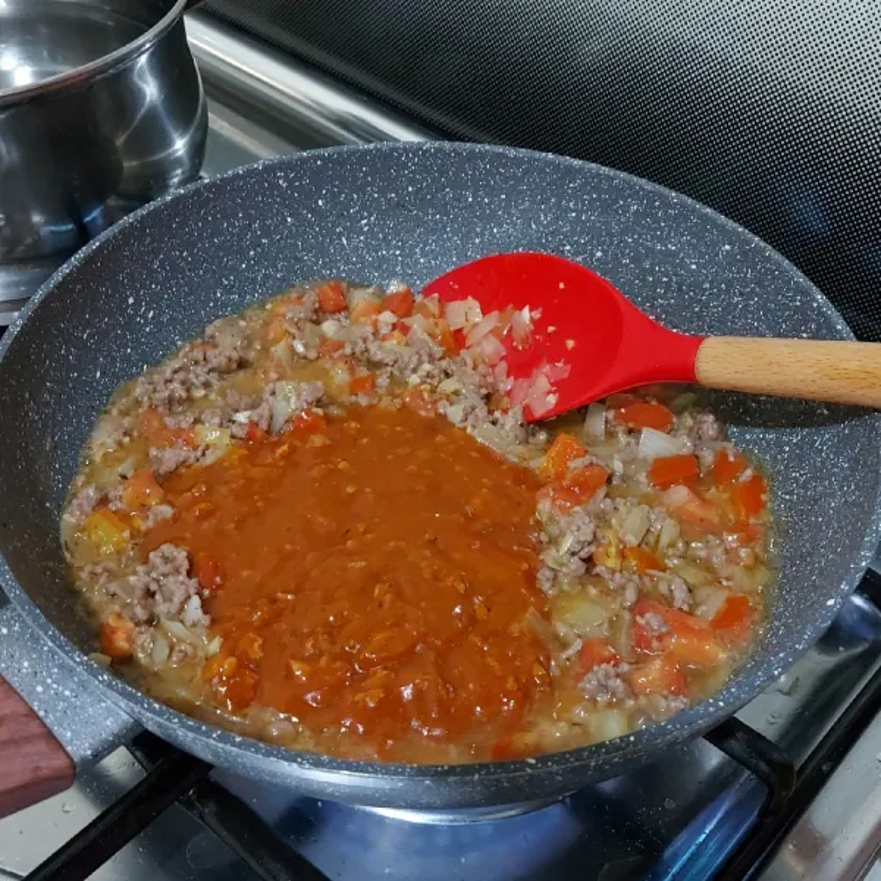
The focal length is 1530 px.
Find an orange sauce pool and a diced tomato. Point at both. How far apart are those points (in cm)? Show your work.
Orange sauce pool: pixel (369, 580), depth ≈ 45.5 cm
Diced tomato: pixel (658, 677), depth ≈ 44.6 cm
Offset across the image ≈ 8.9 cm
Depth offset = 45.5 − 44.6 = 0.9 cm
Distance = √(offset across the image² + depth offset²) = √(8.9² + 0.9²) = 8.9 cm
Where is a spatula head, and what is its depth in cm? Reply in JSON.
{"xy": [573, 328], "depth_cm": 51.7}
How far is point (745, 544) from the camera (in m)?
0.483
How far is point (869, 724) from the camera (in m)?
0.438
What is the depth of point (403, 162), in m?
0.542
